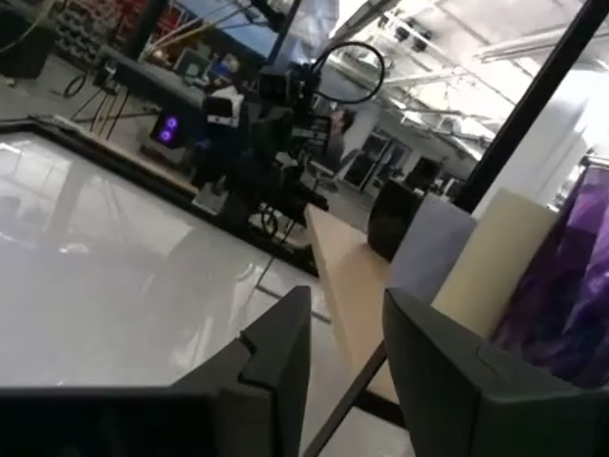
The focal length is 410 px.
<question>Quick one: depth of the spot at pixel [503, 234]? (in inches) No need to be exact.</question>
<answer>13</answer>
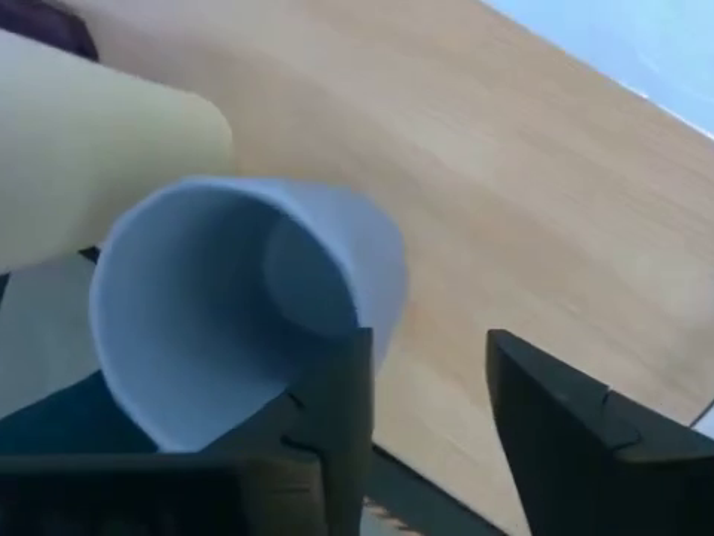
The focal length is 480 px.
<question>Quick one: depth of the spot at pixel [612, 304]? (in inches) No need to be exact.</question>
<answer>8</answer>
